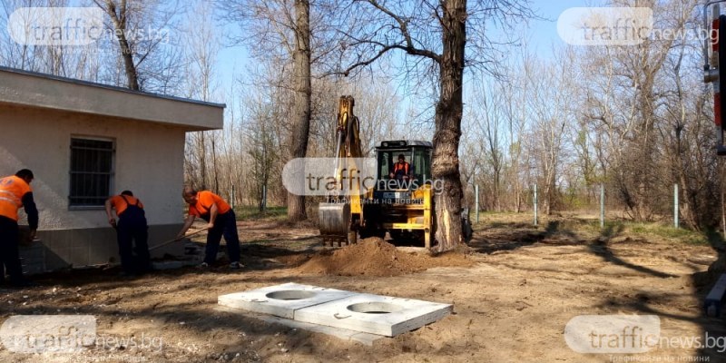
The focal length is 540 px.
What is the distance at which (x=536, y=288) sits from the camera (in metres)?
8.14

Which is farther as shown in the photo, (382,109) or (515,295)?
(382,109)

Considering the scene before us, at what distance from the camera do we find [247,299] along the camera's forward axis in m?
6.66

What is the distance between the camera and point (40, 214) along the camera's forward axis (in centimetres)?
915

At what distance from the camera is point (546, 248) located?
14.4 m

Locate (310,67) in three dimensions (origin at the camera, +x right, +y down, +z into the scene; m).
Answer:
(-1.99, -4.35, 20.81)

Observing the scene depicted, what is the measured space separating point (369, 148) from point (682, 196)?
19.8 meters

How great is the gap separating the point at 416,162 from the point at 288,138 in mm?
15130

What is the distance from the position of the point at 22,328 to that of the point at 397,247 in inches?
327

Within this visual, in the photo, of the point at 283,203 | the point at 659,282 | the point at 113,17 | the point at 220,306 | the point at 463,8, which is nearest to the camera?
the point at 220,306

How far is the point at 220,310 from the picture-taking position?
654 cm

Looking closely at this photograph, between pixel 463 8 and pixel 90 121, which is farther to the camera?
pixel 463 8

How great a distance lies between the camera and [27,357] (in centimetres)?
504

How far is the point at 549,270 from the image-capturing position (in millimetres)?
10344

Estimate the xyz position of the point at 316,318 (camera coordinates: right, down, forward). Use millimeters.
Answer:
(-498, 1454, 5797)

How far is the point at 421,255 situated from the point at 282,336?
6180 millimetres

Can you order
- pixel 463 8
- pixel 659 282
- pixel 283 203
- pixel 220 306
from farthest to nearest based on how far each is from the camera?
pixel 283 203 > pixel 463 8 > pixel 659 282 > pixel 220 306

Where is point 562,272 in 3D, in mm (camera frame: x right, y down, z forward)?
(3710, 1698, 10141)

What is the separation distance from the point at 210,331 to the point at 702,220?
17.8m

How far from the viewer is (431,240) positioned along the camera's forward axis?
1268 cm

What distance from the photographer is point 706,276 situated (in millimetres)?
8258

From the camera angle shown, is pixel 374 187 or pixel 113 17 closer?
pixel 374 187

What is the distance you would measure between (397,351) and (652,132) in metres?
19.0
